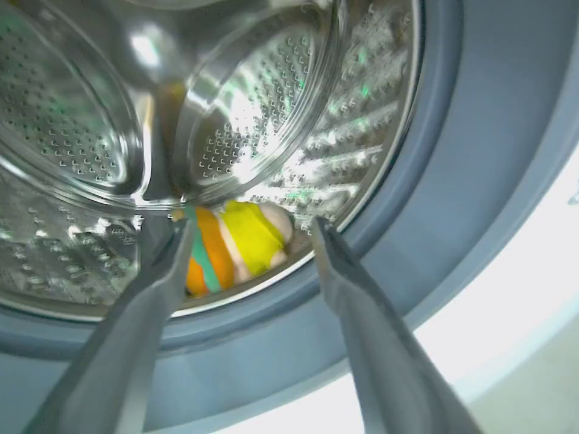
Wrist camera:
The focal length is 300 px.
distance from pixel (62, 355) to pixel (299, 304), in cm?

17.7 centimetres

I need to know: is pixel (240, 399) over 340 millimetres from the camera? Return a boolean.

false

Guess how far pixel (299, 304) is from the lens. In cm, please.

24.9 centimetres

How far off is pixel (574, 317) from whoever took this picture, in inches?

8.1 inches

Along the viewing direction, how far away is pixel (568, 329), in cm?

21.7 centimetres

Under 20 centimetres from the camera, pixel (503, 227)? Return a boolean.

true

